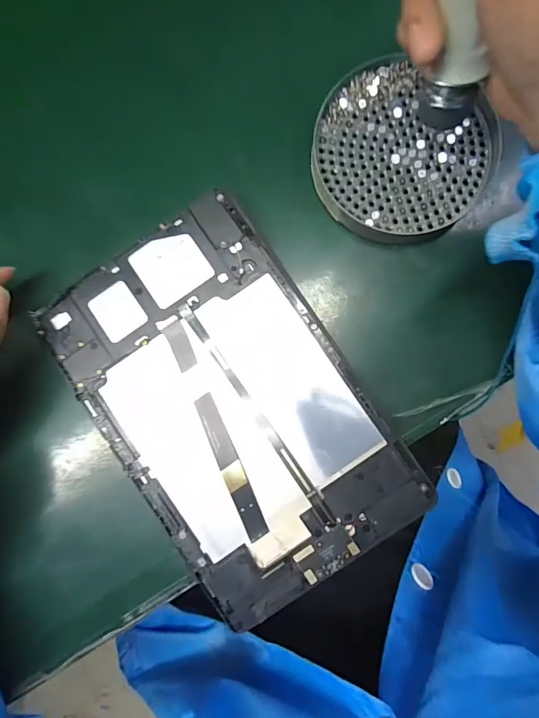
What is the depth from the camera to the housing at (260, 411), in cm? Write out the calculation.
Edges: (127, 251), (340, 570)
Physical span across the line of sight ≈ 24.3 cm
Span in pixels = √((340 - 127)² + (570 - 251)²) = 384 px
Focal length ≈ 430 px
Distance = focal length · physical span / span in pixels = 430 · 24.3 / 384 = 27.2 cm
